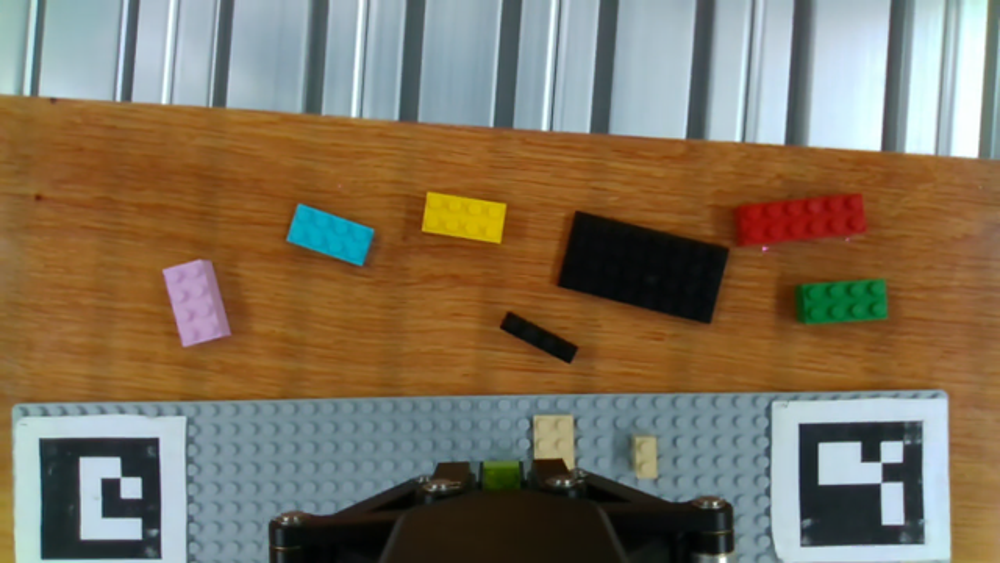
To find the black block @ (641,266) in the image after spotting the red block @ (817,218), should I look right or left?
Left.

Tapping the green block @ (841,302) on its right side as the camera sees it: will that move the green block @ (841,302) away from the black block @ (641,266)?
No.

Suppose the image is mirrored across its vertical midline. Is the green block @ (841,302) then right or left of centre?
Left.

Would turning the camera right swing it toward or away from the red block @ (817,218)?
Toward.

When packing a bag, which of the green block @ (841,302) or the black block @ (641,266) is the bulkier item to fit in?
The black block.

